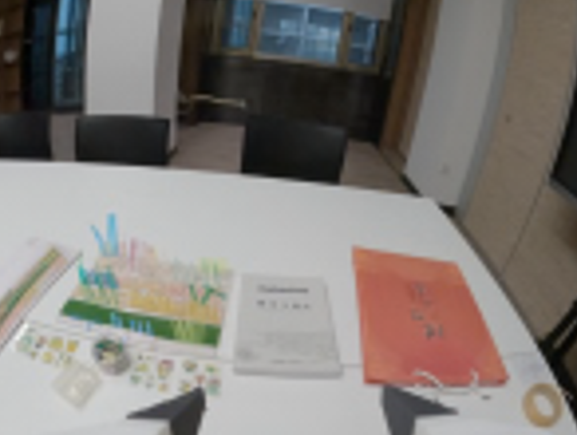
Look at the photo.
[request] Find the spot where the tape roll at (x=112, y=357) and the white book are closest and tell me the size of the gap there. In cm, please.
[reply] 16
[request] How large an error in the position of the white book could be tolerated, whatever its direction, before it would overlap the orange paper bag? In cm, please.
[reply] 4
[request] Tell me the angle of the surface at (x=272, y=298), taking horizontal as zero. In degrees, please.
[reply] 3
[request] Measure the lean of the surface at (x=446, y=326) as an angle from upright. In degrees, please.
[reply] 89
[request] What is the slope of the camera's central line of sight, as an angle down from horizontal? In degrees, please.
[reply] 29
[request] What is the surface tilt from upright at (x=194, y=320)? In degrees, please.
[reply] 84
